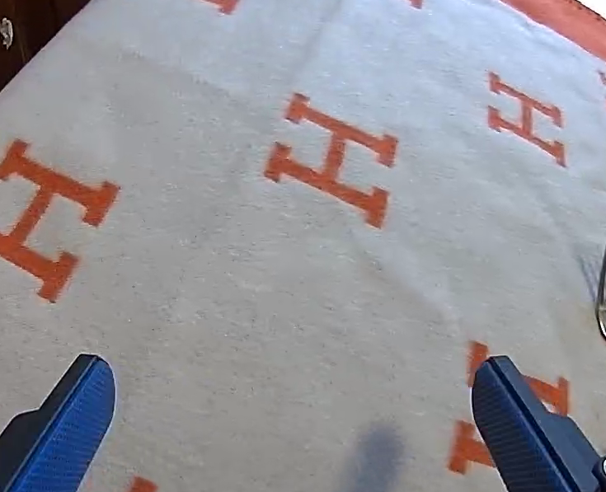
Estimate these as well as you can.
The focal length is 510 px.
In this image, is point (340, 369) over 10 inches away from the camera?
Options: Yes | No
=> No
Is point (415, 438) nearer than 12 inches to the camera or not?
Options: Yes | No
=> Yes
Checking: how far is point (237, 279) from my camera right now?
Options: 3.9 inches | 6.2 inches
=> 6.2 inches
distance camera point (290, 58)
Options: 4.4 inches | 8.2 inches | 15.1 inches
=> 8.2 inches
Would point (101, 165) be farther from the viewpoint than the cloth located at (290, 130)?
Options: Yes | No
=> No
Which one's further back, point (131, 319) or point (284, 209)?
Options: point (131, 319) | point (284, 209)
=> point (284, 209)
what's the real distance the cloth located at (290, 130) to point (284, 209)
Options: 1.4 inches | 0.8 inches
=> 1.4 inches
